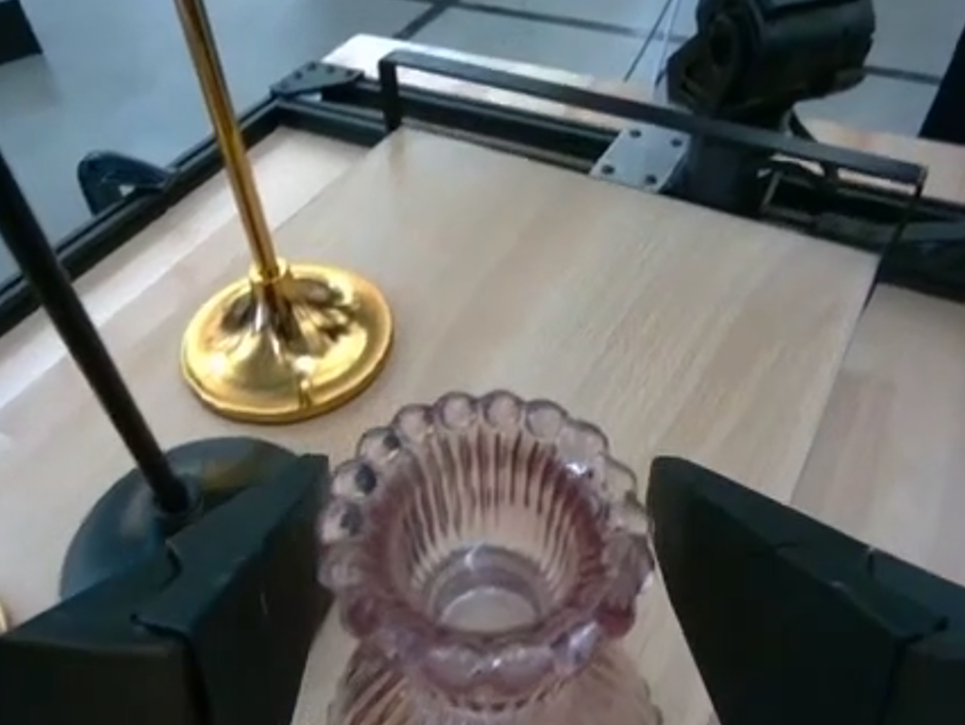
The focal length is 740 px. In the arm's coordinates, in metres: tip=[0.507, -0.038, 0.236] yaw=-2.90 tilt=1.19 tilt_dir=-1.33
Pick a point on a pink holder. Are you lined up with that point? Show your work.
Pink holder: pixel (483, 556)
Going straight down, the gripper lands at: (493, 486)
Offset right in the image ~ -0.002 m
Offset up in the image ~ -0.008 m
Image right, in the arm's axes = (cos(yaw), sin(yaw)) = (cos(-2.90), sin(-2.90)) = (-0.971, -0.239)
Image up, in the arm's axes = (-sin(yaw), cos(yaw)) = (0.239, -0.971)
Move = offset right * image right + offset up * image up = -0.002 * (-0.971, -0.239) + (-0.008) * (0.239, -0.971) = (0.000, 0.008) m
New position = tip + move = (0.507, -0.038) + (0.000, 0.008) = (0.507, -0.030) m
Length of the move = sqrt(0.000**2 + 0.008**2) = 0.008 m
Lined up (within 0.02 m)? 0.008 < 0.02, so yes
